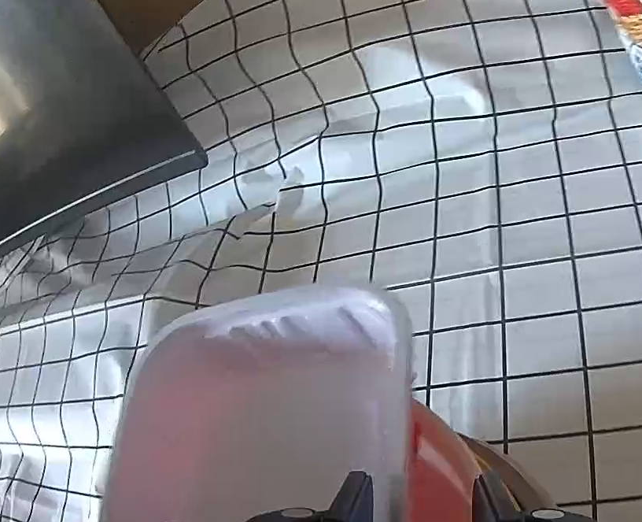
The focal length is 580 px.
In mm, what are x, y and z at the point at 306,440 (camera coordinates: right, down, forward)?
(-5, 54, 174)

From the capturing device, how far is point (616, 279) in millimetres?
330

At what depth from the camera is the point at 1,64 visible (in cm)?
41.7

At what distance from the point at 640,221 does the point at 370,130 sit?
0.729ft

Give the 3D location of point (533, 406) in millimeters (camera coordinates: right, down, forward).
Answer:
(119, 81, 309)

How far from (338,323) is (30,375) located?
0.454 m

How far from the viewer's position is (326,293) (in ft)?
0.591

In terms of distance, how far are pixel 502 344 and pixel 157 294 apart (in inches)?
10.55

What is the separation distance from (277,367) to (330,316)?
0.028 metres

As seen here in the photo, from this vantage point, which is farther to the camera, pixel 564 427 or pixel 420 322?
pixel 420 322

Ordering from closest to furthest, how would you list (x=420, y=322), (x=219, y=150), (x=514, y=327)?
1. (x=514, y=327)
2. (x=420, y=322)
3. (x=219, y=150)

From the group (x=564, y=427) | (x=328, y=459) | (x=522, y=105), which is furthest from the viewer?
(x=522, y=105)

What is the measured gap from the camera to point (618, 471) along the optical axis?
0.861 ft

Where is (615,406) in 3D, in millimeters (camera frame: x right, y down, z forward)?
(160, 77, 285)

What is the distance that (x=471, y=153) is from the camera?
45.1 centimetres

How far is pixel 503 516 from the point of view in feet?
0.304

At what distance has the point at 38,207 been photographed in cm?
53.1

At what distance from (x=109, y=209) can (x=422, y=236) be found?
1.237 ft

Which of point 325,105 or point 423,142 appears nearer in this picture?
point 423,142

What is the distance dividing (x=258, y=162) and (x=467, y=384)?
28.5 centimetres

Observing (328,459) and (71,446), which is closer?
(328,459)

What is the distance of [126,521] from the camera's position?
0.543 ft

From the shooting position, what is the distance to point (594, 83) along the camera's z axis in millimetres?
413
